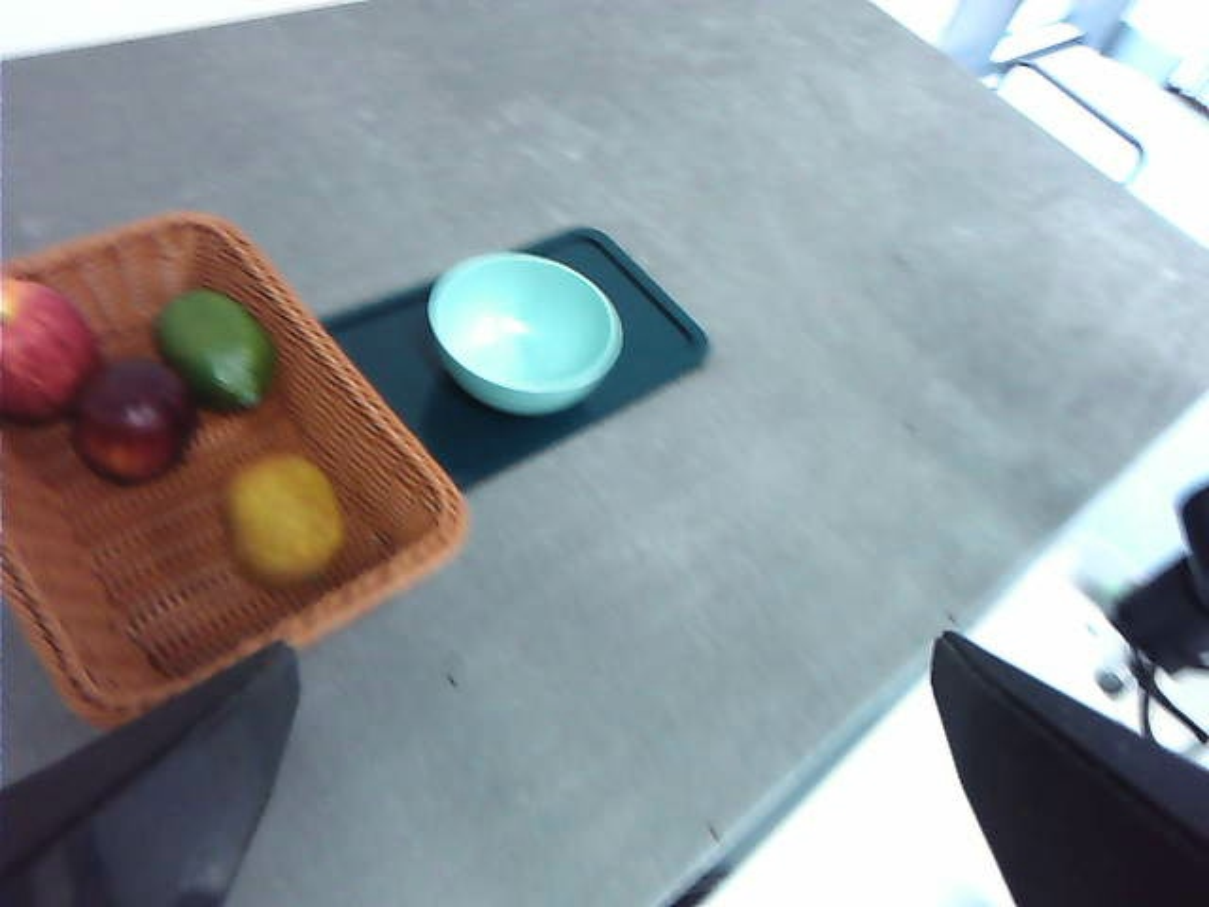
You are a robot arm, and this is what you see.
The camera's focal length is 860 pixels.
So how far away from us is the green fruit in this picture, in cm? Leave out the unit. -> 48.0
What's the physical length of the green fruit, in cm? Leave out the unit. -> 7.3
Does the green fruit fit in 10 centimeters of space side to side? -> yep
Can you tell whether the pale teal bowl is broader than 20 centimeters? -> nope
How far off is the pale teal bowl from whoever took this picture, in cm? Leave out the unit. -> 60.4
